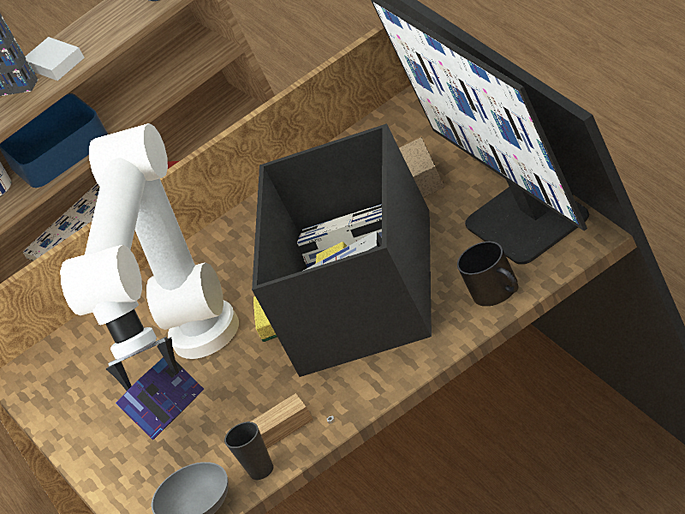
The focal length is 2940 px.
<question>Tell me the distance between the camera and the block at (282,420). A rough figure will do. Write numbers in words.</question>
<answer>Five hundred twenty-seven centimetres</answer>
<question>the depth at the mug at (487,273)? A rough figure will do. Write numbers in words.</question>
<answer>Five hundred twenty-nine centimetres</answer>
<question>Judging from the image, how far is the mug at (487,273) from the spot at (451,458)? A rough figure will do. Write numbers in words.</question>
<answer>Ninety-three centimetres</answer>
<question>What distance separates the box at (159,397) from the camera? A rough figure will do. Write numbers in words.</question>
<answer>Five hundred twenty-four centimetres</answer>
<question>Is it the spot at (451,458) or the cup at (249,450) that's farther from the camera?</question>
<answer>The spot at (451,458)</answer>
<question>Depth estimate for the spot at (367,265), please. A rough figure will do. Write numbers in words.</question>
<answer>Five hundred twenty-four centimetres</answer>
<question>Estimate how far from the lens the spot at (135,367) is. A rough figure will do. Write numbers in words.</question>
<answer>Five hundred sixty-three centimetres</answer>
